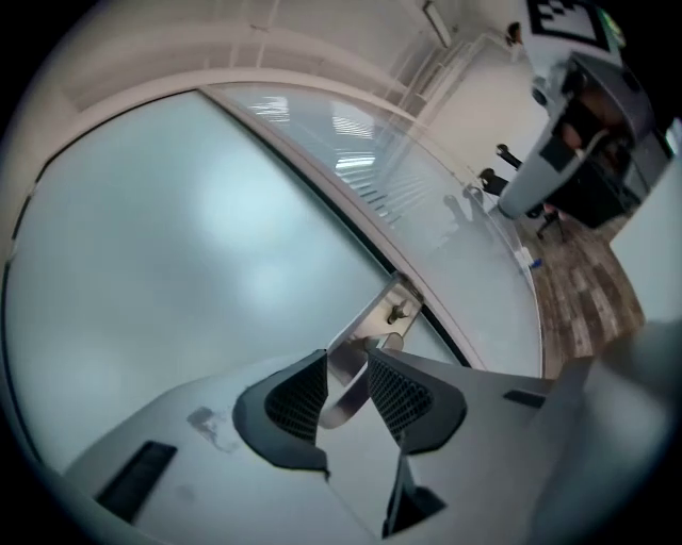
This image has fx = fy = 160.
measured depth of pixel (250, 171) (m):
0.282
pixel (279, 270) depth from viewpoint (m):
0.229
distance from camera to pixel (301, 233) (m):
0.269
